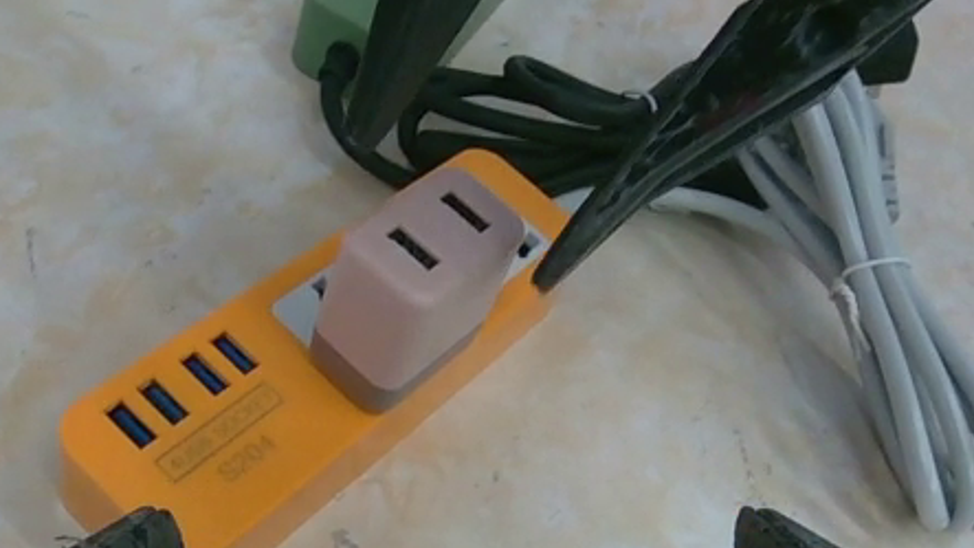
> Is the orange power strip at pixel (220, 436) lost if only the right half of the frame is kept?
Yes
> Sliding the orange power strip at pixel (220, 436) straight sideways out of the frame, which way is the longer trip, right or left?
Right
